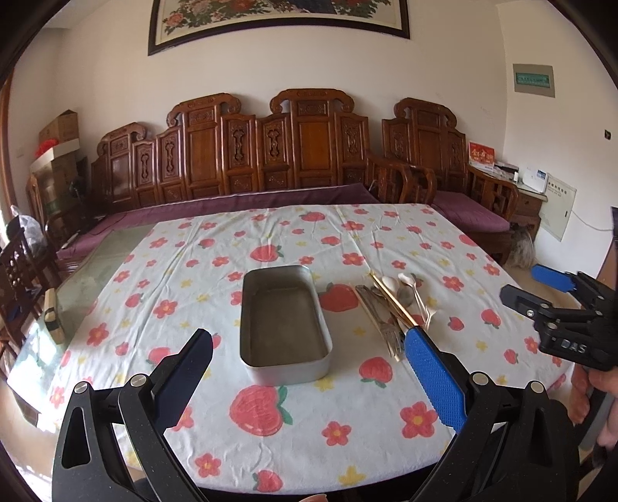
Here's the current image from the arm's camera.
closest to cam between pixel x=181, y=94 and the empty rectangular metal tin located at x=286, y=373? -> the empty rectangular metal tin located at x=286, y=373
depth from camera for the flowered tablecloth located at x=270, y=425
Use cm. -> approx. 24.6 cm
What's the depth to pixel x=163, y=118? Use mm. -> approx. 1170 mm
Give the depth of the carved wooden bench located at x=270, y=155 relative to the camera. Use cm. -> approx. 133.2 cm
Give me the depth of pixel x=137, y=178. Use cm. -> approx. 128.0 cm
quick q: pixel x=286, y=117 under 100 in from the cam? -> yep
